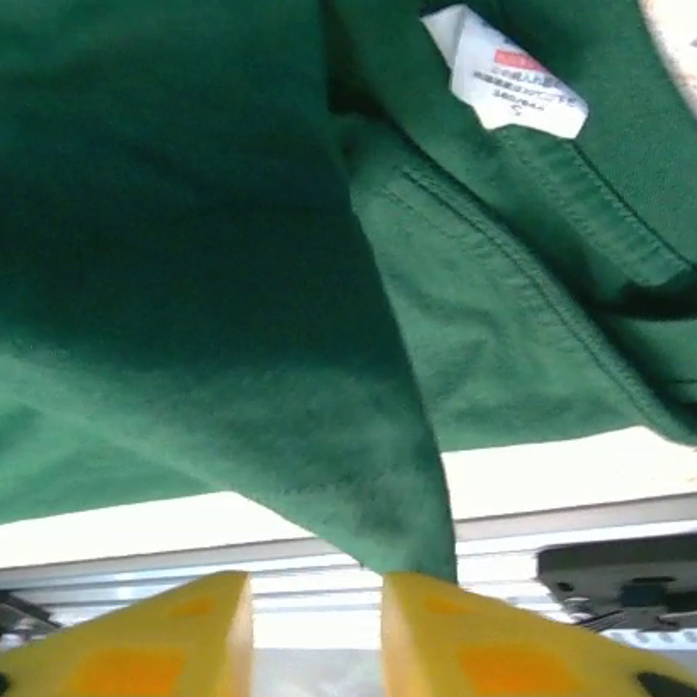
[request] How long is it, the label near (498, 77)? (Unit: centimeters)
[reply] 3.3
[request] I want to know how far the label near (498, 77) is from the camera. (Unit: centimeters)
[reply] 11.8
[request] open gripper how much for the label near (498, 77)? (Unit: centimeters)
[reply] 1.3
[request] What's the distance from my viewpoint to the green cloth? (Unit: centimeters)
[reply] 13.8
